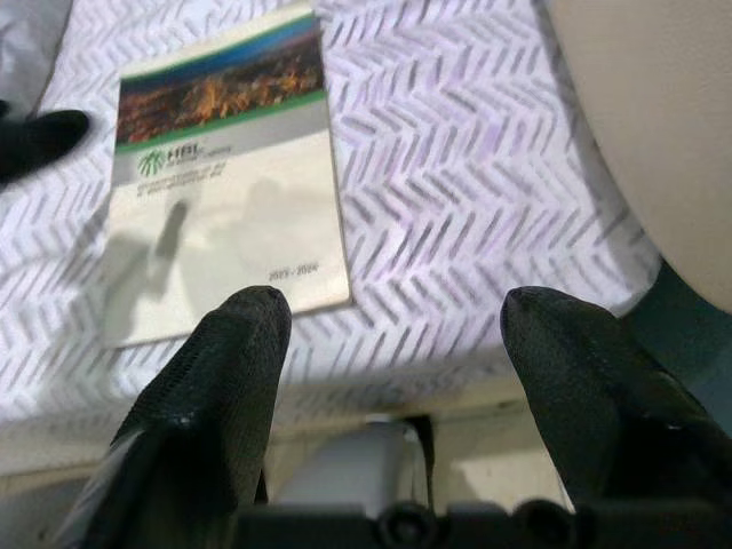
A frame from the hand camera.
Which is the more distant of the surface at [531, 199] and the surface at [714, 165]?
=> surface at [531, 199]
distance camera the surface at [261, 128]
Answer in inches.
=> 14.9
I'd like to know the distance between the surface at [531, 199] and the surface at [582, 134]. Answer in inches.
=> 2.4
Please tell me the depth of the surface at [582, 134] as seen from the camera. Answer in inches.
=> 12.8
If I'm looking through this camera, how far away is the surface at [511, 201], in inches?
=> 12.5
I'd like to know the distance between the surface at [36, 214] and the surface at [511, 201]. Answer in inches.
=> 15.6
